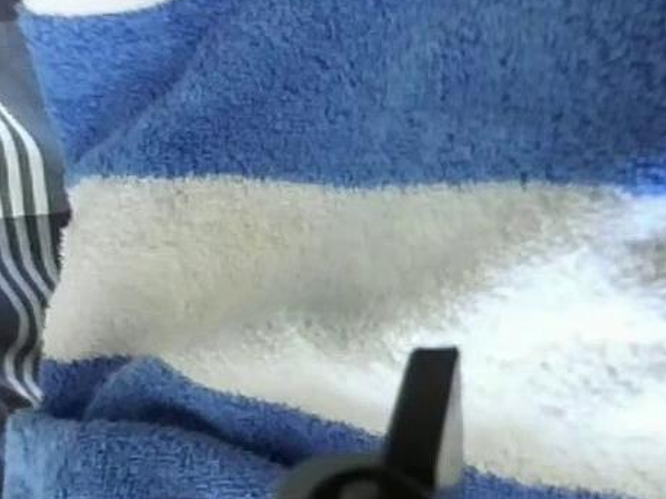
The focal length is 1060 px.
Estimate the distance between the camera and the surface at <613, 493>. Answer in mm.

207 millimetres

Estimate the camera's range to the surface at <221, 71>. Answer in mm.

306 millimetres

What is the distance between the camera and the surface at <292, 211>, in mm?

287 millimetres

At what distance from the camera does the surface at <620, 328> appear, in mm?

194 millimetres

What's the as-the-crow-flies distance from the surface at <512, 485> to the surface at <292, 211>, in mm?

101 millimetres

Would you say the surface at <211, 345> lies more than 150 millimetres from where the camera is?

yes

Let me check the distance from the surface at <620, 328> to the surface at <211, 345>. Answer in mm.

130 millimetres

